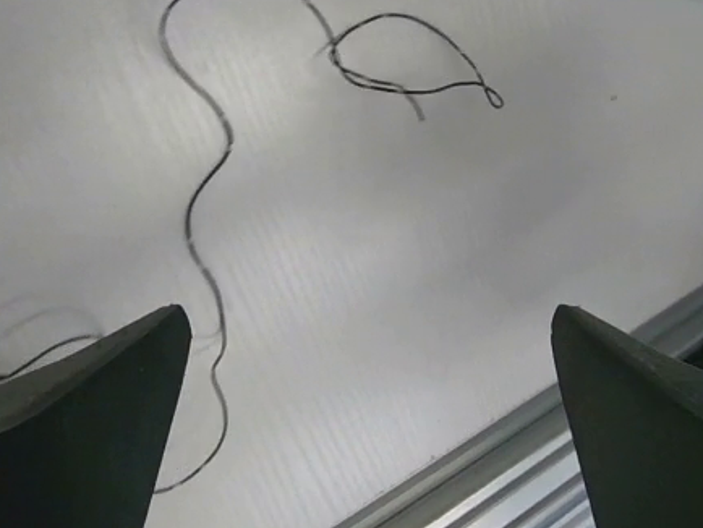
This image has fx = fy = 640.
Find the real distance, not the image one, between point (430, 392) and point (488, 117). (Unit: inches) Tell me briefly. The straight-line distance between point (430, 392) and point (488, 117) is 6.2 inches.
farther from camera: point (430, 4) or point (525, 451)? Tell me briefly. As for point (430, 4) and point (525, 451), the farther away is point (525, 451).
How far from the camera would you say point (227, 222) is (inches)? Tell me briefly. Seen from the camera, point (227, 222) lies at a depth of 11.4 inches.
